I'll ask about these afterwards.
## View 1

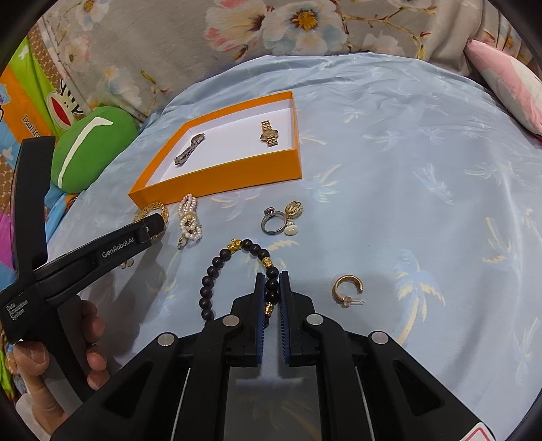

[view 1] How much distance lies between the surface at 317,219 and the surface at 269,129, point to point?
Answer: about 17.0 cm
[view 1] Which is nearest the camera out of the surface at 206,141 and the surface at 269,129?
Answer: the surface at 269,129
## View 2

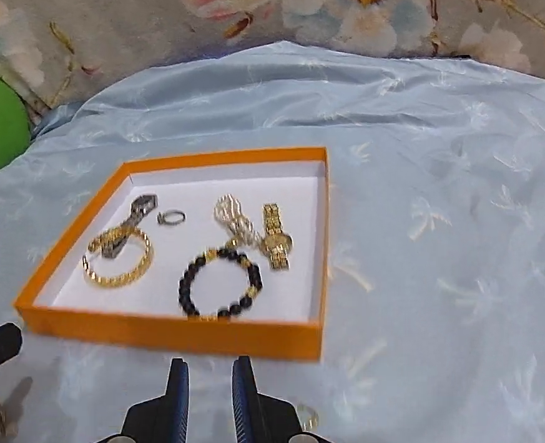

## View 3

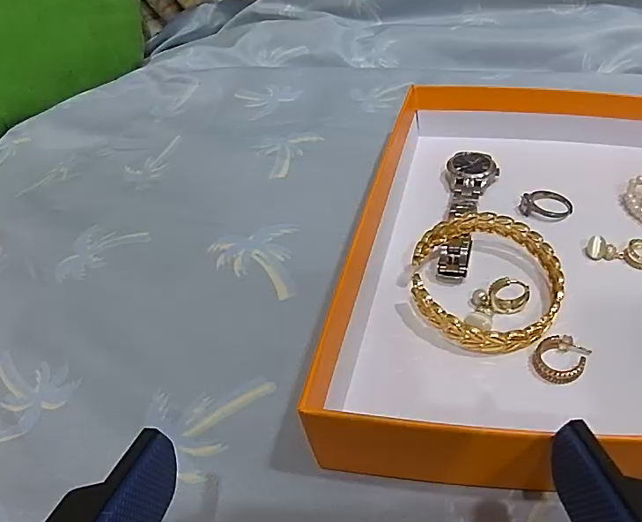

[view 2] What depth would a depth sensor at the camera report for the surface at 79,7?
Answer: about 49.3 cm
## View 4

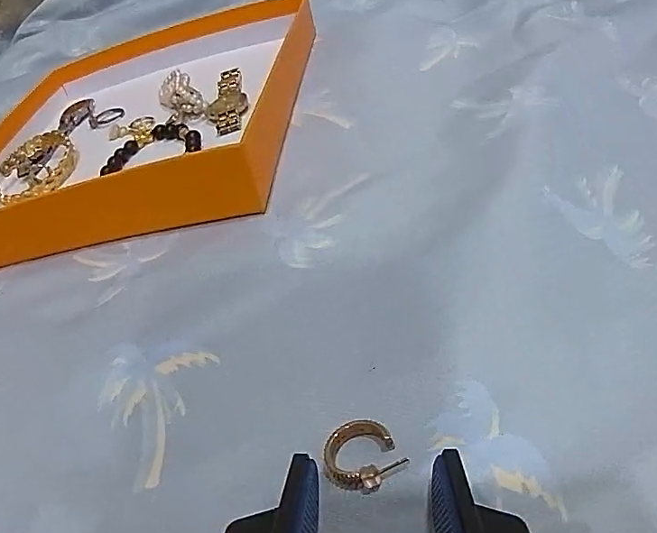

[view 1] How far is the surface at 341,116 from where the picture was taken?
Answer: about 25.3 cm
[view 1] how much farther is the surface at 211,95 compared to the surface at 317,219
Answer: about 30.1 cm
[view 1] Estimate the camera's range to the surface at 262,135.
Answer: about 25.3 cm
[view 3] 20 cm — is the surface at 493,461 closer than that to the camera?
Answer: yes
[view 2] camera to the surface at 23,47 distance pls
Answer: about 53.0 cm
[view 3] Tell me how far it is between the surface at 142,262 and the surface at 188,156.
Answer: about 10.9 cm
